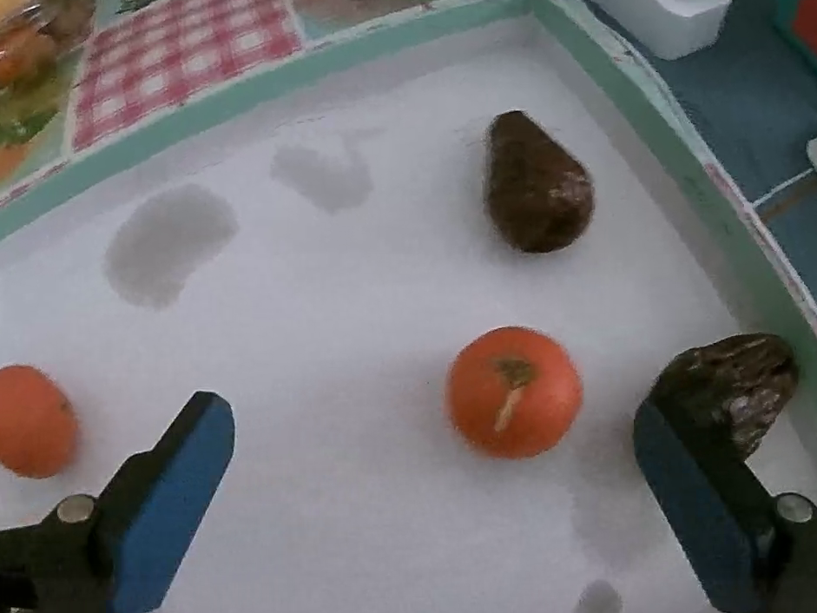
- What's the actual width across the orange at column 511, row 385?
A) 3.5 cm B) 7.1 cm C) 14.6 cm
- A
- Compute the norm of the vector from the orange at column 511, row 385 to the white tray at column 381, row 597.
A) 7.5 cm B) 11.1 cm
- A
